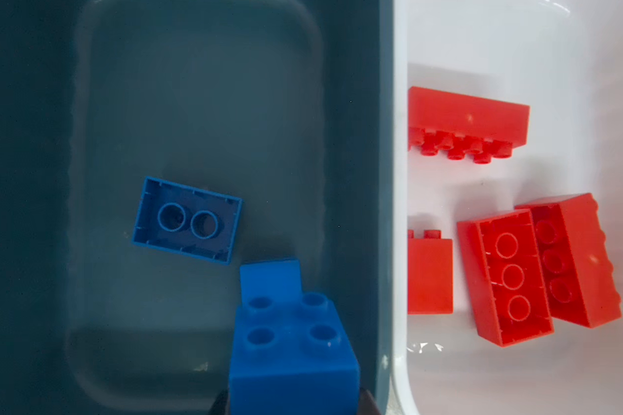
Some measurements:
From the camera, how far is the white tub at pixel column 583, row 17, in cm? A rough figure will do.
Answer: Approximately 20 cm
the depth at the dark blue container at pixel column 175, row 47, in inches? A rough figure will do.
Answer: Approximately 7 in
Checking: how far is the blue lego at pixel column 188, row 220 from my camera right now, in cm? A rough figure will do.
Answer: Approximately 16 cm
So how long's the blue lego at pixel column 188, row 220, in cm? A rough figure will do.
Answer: Approximately 5 cm
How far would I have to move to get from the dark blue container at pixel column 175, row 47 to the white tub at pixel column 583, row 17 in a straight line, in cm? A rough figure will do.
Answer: Approximately 24 cm
